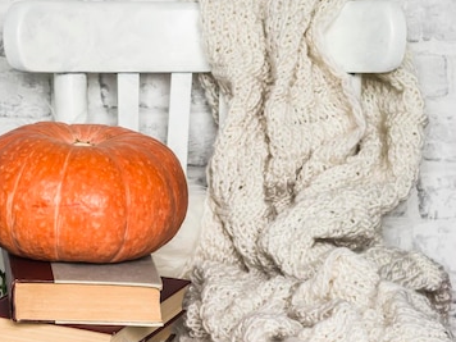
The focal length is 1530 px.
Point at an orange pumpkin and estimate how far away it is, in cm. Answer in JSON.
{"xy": [77, 194], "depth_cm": 145.4}
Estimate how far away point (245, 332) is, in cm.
147.0
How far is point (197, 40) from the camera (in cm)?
174.5
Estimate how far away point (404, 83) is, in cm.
173.6
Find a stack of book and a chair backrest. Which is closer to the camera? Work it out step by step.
Stack of book: pixel (74, 320), depth ≈ 143.9 cm
Chair backrest: pixel (165, 53), depth ≈ 174.8 cm
Comparison: 143.9 < 174.8
Closer to the camera: stack of book
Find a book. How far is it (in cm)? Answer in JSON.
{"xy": [67, 334], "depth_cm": 144.1}
